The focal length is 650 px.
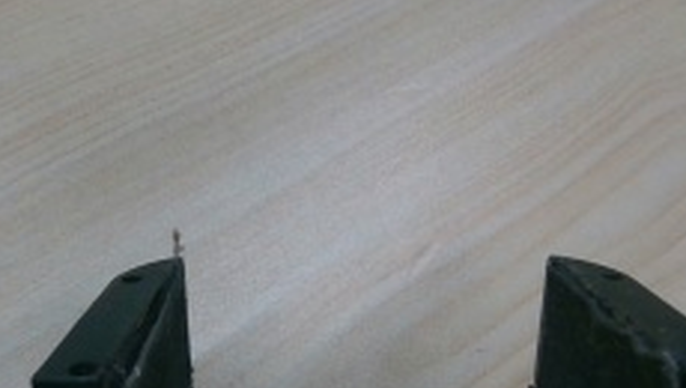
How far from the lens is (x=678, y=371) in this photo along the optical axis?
0.067m

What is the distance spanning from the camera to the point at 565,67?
17.4 centimetres

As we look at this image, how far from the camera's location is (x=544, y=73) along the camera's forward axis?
171mm

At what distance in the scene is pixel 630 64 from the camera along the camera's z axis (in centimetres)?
17.8

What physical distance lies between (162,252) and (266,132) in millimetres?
37

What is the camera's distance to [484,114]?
0.160m

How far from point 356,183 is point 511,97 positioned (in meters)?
0.049

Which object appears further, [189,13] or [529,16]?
[529,16]

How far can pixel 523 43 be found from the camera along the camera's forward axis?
0.175 m

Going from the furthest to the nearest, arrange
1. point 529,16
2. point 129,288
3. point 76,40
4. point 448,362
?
point 529,16, point 76,40, point 448,362, point 129,288

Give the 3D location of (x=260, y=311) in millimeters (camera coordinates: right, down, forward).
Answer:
(-16, 23, 125)

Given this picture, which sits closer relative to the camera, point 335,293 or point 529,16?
point 335,293

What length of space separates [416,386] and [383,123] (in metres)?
0.062

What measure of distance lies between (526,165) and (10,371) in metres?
0.118

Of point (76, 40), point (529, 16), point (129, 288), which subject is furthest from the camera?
point (529, 16)

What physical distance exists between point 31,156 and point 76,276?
0.097 feet

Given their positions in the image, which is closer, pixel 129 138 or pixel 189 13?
pixel 129 138

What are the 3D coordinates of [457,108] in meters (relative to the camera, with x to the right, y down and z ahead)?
(0.027, -0.020, 0.160)

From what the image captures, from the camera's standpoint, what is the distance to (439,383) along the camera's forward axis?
0.124m

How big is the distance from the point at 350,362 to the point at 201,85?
0.236ft

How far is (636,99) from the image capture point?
17.2 centimetres

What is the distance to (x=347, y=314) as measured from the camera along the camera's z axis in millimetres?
128

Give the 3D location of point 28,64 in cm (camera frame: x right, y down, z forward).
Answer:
(-7.1, -2.9, 14.5)
